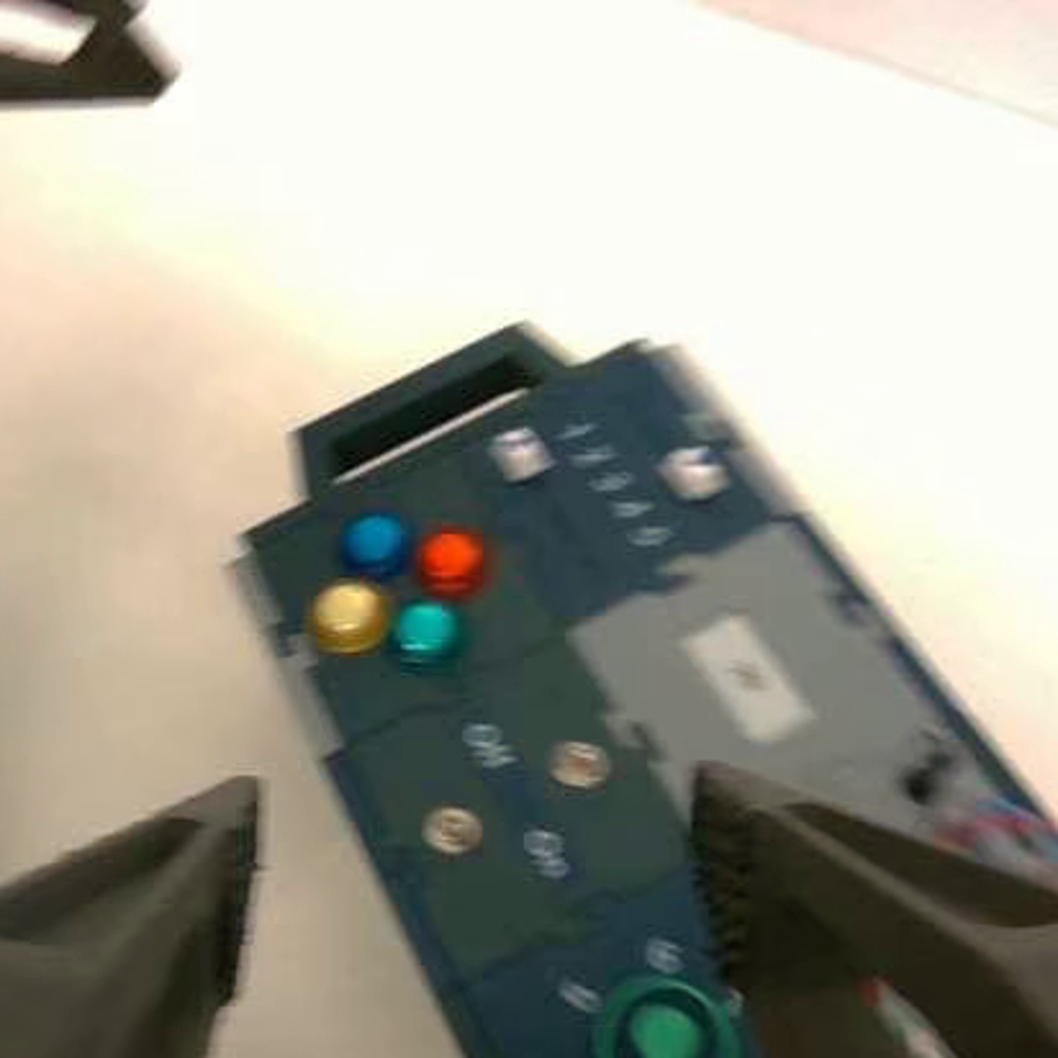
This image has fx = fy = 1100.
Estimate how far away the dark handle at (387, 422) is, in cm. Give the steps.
Physical size: about 12.4 cm
Opposite edges: (301, 466), (546, 342)
Apparent size = sqrt((546 - 301)^2 + (466 - 342)^2) = 275 px
Depth = focal length * physical size / apparent size = 1100 * 12.4 / 275 = 49.6 cm
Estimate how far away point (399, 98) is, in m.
0.69
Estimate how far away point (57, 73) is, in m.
0.30
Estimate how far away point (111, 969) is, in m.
0.08
